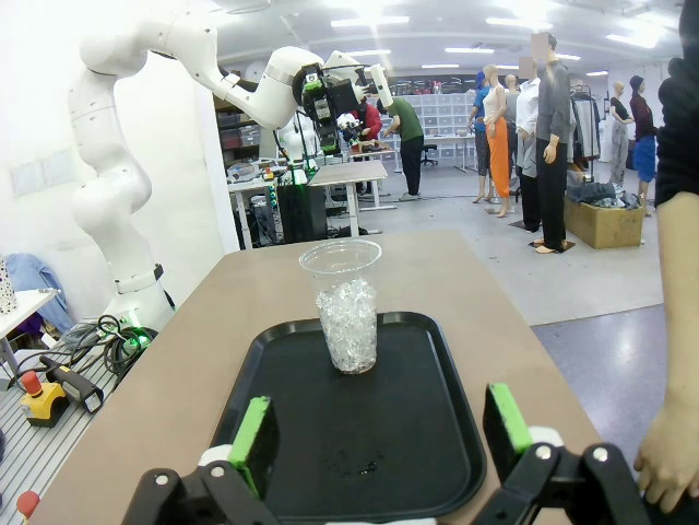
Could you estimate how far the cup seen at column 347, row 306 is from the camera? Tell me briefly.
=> It's about 42.5 centimeters away.
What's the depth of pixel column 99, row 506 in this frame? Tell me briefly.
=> I'd estimate 28.8 centimeters.
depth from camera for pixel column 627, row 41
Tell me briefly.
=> About 411.7 centimeters from the camera.
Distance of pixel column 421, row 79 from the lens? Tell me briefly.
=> It's roughly 543.0 centimeters from the lens.
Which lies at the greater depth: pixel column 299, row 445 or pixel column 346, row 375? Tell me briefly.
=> Pixel column 346, row 375 is the farther one.
